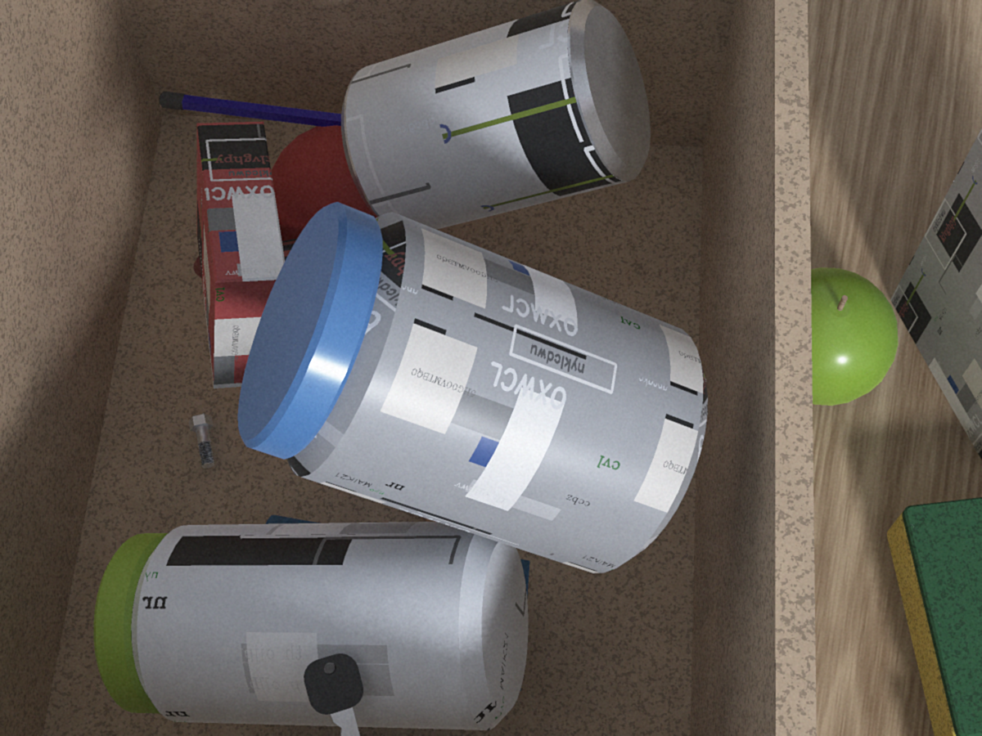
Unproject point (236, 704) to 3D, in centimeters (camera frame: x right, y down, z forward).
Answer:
(-8.8, 11.7, 52.1)

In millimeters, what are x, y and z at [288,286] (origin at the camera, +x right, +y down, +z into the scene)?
(-66, -27, 489)

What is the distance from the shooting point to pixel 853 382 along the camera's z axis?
2.187 feet

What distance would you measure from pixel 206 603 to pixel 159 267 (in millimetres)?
262

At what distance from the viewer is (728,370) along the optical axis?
593 millimetres

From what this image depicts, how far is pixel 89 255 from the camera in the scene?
0.664m

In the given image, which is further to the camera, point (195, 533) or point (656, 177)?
point (656, 177)

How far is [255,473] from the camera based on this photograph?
69.2cm

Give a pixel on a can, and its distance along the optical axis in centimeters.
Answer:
[499, 118], 58.1 centimeters

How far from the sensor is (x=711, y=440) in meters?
0.637

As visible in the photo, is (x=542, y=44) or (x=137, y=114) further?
(x=137, y=114)

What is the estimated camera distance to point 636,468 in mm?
472

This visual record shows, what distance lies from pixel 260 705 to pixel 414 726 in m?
0.054

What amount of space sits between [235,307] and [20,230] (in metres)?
0.087

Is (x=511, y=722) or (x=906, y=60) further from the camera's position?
(x=906, y=60)

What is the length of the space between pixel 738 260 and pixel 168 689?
0.877 ft

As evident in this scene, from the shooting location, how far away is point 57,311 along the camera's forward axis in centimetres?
62.6

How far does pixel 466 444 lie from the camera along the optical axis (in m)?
0.454
